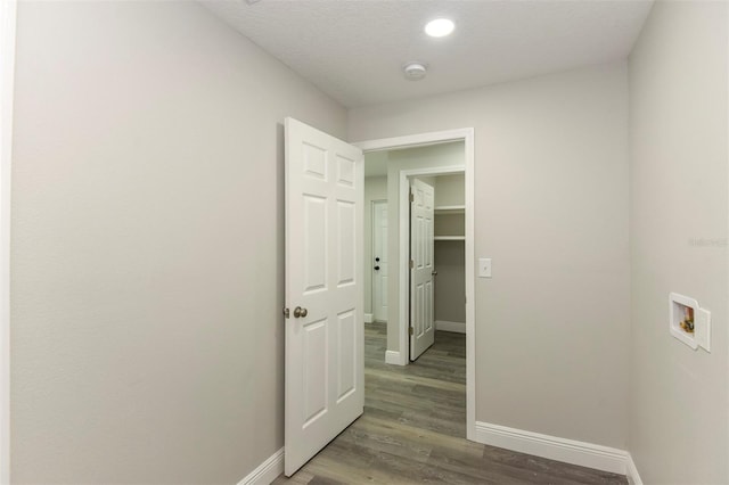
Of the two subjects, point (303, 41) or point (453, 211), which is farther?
point (453, 211)

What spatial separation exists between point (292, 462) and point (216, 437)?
57 centimetres

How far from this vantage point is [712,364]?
1.09 m

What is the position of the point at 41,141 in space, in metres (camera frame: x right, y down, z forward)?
(-0.99, -0.31, 1.09)

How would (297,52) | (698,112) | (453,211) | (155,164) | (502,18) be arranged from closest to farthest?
(698,112), (155,164), (502,18), (297,52), (453,211)

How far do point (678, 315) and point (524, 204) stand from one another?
3.66 ft

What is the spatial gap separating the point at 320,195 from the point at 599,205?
5.62ft

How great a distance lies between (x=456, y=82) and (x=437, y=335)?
3675 millimetres

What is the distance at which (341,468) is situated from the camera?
2.15m

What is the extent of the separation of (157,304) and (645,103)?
2.45m

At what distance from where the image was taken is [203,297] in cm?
165

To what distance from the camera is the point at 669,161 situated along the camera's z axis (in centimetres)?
145

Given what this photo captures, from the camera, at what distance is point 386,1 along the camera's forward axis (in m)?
1.59

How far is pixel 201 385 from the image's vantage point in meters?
1.64

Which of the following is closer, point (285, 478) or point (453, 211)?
point (285, 478)

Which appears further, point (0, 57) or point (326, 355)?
point (326, 355)

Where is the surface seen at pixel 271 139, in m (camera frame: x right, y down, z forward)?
(-0.54, -0.60, 2.07)

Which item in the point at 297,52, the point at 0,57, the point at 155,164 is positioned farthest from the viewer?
the point at 297,52

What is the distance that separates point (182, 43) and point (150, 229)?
0.83 meters

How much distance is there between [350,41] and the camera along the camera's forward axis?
1910 mm

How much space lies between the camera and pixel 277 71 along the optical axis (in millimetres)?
2117

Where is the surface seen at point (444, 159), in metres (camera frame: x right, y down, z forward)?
(0.85, -0.87, 3.75)

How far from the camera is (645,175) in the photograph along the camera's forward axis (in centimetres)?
178
